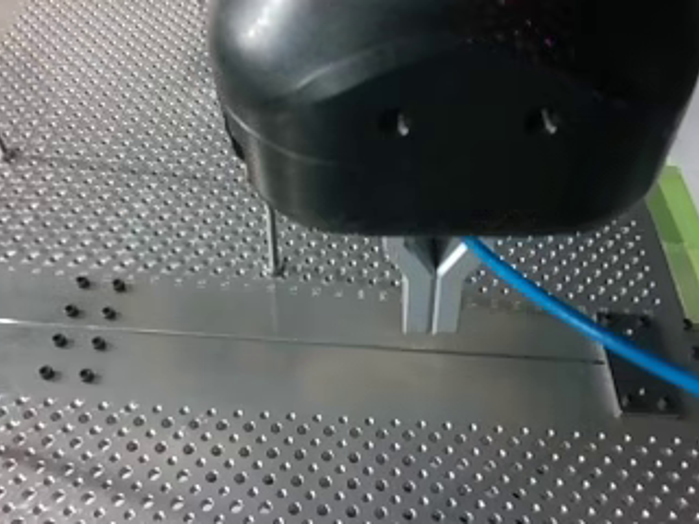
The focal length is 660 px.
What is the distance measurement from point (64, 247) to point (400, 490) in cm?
36.6

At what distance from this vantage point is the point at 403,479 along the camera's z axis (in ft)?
1.56

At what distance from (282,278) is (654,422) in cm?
33.1

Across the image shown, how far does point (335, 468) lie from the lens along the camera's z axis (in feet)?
1.58

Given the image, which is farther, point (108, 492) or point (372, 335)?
point (372, 335)

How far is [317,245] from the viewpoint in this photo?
2.050 feet

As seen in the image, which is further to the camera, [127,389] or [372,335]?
[372,335]

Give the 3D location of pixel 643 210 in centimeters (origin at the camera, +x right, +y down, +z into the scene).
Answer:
(30.4, -5.3, 67.8)

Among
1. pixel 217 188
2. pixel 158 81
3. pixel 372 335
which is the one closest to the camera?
pixel 372 335

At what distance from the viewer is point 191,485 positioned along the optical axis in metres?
0.47

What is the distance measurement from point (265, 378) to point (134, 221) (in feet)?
0.70

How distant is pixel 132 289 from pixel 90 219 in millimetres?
97

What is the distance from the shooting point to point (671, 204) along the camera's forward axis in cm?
68.7

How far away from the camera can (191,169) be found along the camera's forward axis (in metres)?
0.68

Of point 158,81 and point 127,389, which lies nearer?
point 127,389

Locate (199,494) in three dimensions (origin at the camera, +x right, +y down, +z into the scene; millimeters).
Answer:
(-104, 162, 465)

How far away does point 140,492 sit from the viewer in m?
0.47

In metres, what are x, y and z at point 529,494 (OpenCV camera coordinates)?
(0.130, 0.168, 0.473)

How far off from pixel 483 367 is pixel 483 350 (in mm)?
17

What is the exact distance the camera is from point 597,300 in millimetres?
596

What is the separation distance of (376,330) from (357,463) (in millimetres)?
121

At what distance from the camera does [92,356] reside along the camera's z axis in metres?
0.53

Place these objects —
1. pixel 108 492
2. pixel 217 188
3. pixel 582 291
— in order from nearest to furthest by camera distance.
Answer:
pixel 108 492, pixel 582 291, pixel 217 188
